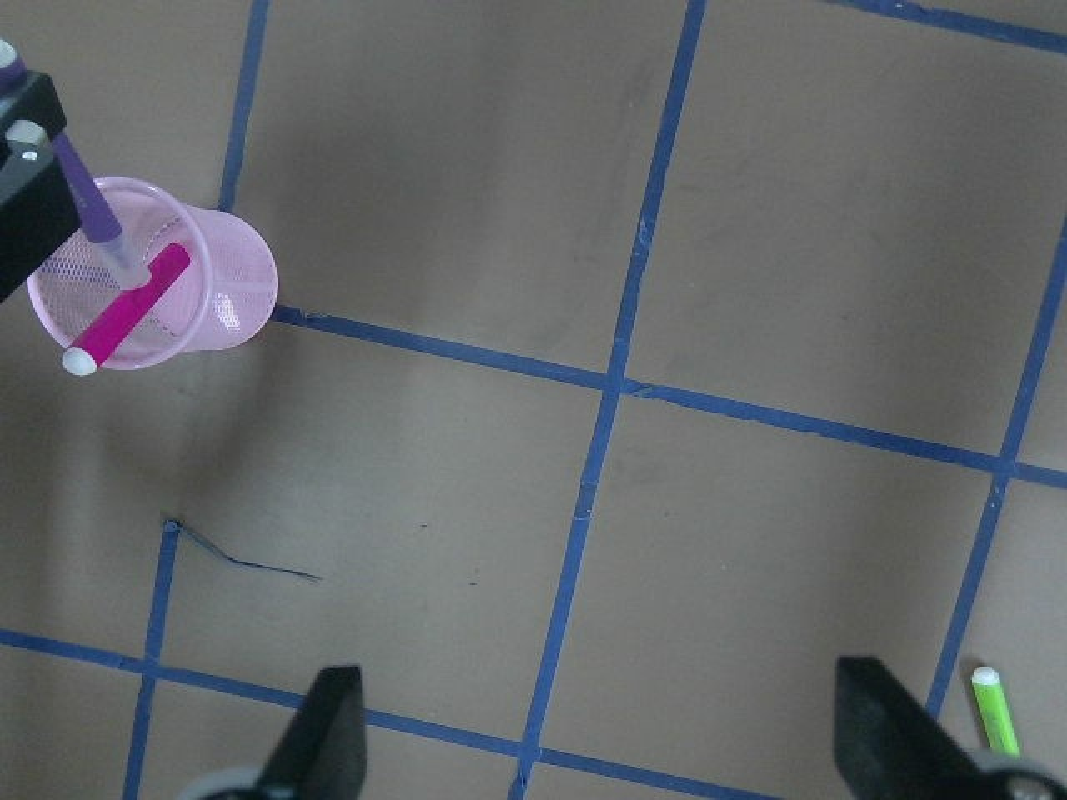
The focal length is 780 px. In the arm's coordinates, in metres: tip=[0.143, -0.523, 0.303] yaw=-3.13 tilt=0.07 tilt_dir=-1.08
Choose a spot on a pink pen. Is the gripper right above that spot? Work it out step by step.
Pink pen: at (127, 309)
Going straight down, the gripper lands at: (574, 469)
Gap right in the picture: about -0.210 m
Gap up in the picture: about 0.093 m
Picture right, in the arm's axes = (cos(yaw), sin(yaw)) = (cos(-3.13), sin(-3.13)) = (-1.000, -0.012)
Picture up, in the arm's axes = (-sin(yaw), cos(yaw)) = (0.012, -1.000)
Move = gap right * picture right + gap up * picture up = -0.210 * (-1.000, -0.012) + 0.093 * (0.012, -1.000) = (0.211, -0.090) m
New position = tip + move = (0.143, -0.523) + (0.211, -0.090) = (0.354, -0.613) m
Length of the move = sqrt(0.211^2 + (-0.090)^2) = 0.229 m
Lined up (within 0.02 m)? 0.229 >= 0.02, so no
